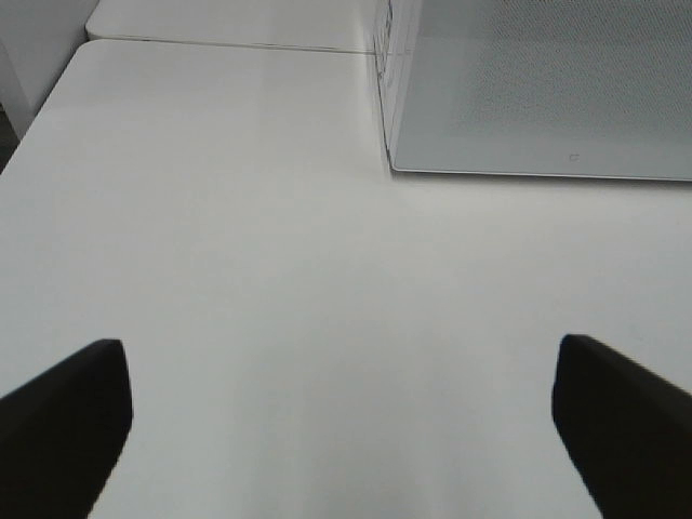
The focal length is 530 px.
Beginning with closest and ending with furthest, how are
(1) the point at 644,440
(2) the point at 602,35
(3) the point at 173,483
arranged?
(1) the point at 644,440 < (3) the point at 173,483 < (2) the point at 602,35

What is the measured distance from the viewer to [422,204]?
505 millimetres

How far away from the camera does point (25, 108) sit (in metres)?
0.559

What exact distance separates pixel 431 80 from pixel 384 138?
0.436ft

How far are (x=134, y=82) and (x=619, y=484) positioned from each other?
0.626 meters

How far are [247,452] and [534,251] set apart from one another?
293mm

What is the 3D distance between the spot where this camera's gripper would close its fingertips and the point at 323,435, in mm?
250

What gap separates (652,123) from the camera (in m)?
0.482

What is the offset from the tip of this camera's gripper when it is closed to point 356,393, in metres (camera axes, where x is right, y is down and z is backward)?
(0.009, 0.078, -0.252)

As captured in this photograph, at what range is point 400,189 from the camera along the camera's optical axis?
518mm

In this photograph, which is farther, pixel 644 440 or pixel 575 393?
pixel 575 393

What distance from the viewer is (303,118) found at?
0.585 meters

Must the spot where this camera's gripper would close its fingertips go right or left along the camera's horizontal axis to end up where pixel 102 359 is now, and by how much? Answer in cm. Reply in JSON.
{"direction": "left", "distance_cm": 4.8}

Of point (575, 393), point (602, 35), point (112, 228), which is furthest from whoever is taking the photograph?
point (112, 228)

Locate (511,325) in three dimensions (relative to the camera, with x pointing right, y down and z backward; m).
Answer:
(0.132, 0.070, -0.420)

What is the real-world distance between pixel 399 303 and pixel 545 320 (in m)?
0.116

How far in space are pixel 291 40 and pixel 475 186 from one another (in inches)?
13.06

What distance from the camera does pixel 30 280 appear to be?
0.418 metres

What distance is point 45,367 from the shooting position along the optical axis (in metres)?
0.369

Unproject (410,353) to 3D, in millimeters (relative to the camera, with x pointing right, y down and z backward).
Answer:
(49, 87, -397)

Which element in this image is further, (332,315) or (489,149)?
(489,149)

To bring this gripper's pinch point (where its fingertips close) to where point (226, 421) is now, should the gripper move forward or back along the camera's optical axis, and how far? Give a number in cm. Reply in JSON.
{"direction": "forward", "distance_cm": 23.2}

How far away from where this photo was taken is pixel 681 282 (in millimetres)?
460

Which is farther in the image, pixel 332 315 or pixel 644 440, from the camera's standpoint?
pixel 332 315

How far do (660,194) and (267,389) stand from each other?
1.407 feet

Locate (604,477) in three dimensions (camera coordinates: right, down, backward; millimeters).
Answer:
(50, 46, -103)

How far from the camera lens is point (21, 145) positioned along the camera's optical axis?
0.525 metres
